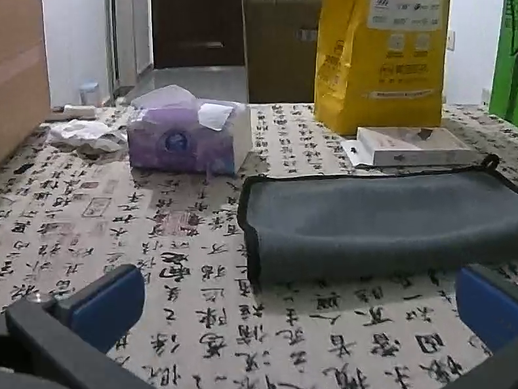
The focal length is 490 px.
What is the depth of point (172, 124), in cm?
55.2
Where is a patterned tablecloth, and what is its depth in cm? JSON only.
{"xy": [41, 236], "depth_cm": 41.8}
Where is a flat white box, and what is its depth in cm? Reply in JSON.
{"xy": [412, 147], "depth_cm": 60.8}
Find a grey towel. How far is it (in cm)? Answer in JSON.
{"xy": [403, 224], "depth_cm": 43.4}
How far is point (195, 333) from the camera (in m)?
0.315
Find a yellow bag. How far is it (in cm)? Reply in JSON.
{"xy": [383, 39], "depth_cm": 65.9}
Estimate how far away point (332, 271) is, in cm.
37.1
